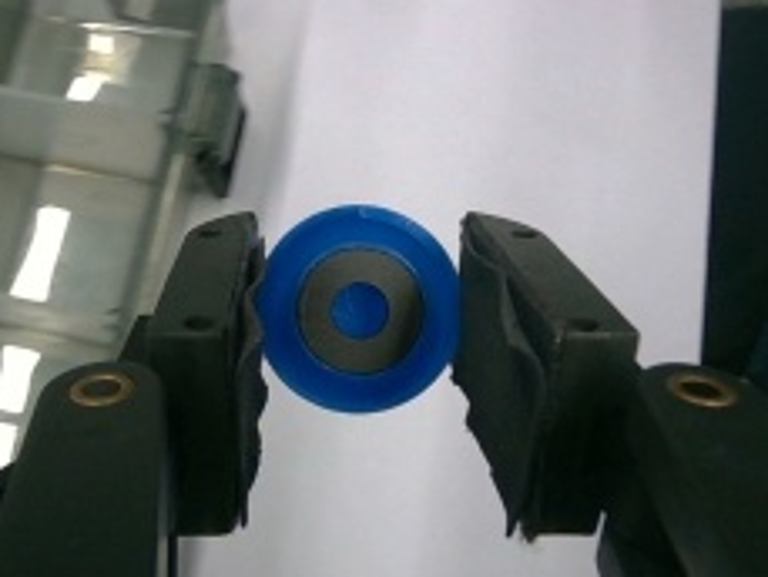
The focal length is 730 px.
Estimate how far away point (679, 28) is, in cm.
21.8
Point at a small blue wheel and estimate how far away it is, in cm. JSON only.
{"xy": [357, 300], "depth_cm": 9.2}
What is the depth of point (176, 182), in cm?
17.2
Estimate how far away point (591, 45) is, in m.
0.216
